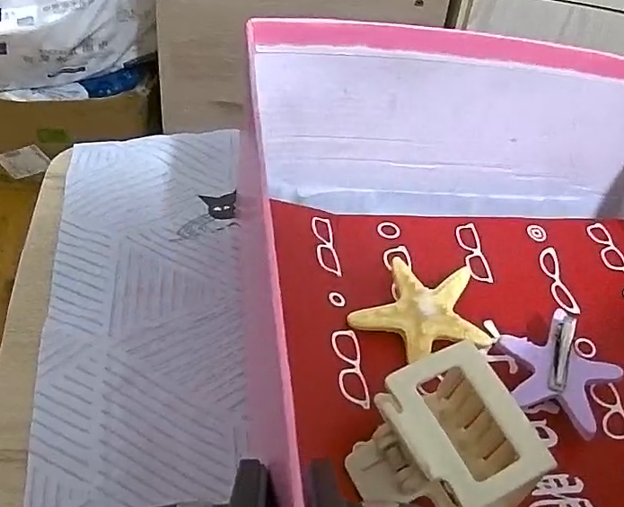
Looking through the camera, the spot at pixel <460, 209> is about 320mm away.
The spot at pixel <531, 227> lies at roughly 313mm from the camera.
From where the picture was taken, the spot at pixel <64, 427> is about 232mm away.
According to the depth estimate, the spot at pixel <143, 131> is 1238mm from the camera.
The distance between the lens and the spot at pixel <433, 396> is 219mm.
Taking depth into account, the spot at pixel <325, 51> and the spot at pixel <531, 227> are 129mm apart.
